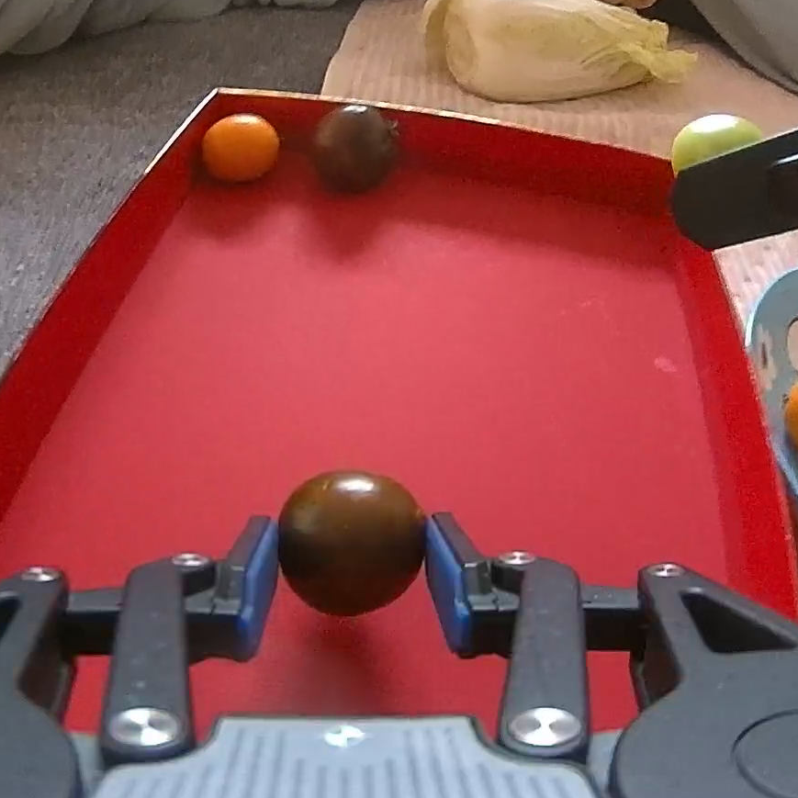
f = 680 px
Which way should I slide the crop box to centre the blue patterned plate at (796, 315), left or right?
Right

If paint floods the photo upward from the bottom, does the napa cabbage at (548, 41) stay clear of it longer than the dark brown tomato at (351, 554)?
Yes

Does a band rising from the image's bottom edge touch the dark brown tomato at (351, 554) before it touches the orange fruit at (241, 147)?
Yes

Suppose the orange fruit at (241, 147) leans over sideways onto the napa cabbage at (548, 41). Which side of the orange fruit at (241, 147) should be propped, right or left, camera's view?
Right

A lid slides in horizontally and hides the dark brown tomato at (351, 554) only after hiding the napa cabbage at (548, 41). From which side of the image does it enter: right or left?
Right

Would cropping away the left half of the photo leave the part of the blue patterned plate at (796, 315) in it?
Yes

